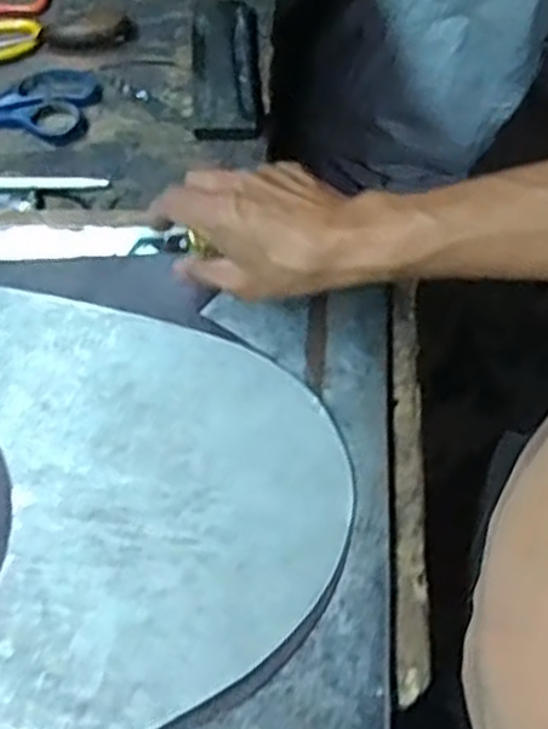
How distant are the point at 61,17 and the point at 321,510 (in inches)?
19.45

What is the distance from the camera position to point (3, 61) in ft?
2.386

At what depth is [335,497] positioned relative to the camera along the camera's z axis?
54.3 centimetres

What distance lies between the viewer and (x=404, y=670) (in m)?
0.519

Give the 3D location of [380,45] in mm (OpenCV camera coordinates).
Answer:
(157, -475, 1238)

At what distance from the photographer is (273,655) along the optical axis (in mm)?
518

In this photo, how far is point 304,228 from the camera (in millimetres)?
498

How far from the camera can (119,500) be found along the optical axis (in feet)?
1.818

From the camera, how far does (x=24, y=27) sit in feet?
2.407

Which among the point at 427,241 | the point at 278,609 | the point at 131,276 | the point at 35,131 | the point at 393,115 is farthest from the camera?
the point at 393,115

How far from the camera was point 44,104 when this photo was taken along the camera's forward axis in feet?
2.318

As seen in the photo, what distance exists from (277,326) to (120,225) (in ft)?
0.462

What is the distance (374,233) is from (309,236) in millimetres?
38

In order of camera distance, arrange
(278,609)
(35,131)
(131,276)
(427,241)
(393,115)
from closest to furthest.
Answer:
(427,241) < (278,609) < (131,276) < (35,131) < (393,115)

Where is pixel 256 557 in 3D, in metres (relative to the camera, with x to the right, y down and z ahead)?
(-0.009, 0.111, 0.537)

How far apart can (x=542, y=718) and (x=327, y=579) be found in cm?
15.8

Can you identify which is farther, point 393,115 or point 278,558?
point 393,115

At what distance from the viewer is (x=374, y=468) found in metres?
0.550

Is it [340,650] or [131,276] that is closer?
[340,650]

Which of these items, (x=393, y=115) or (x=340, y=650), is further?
(x=393, y=115)

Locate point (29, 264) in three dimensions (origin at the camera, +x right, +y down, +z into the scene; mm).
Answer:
(-170, -72, 619)

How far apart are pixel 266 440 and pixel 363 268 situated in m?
0.134

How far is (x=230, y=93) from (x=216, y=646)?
16.56 inches
